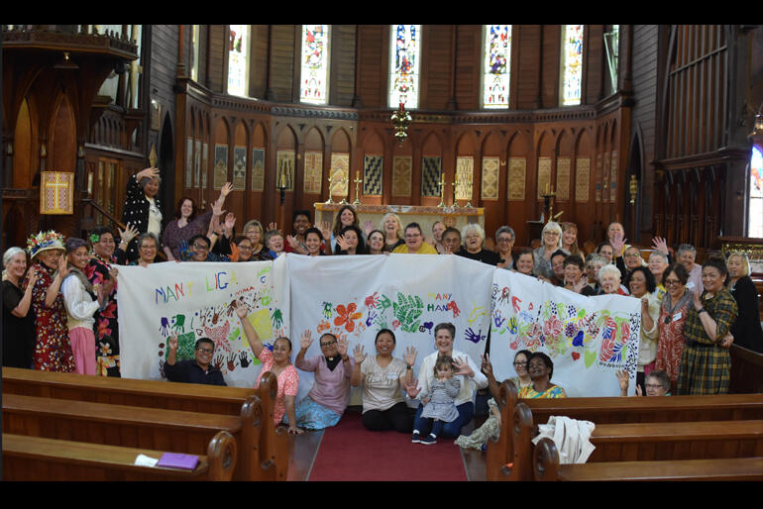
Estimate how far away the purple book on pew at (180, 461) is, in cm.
327.1
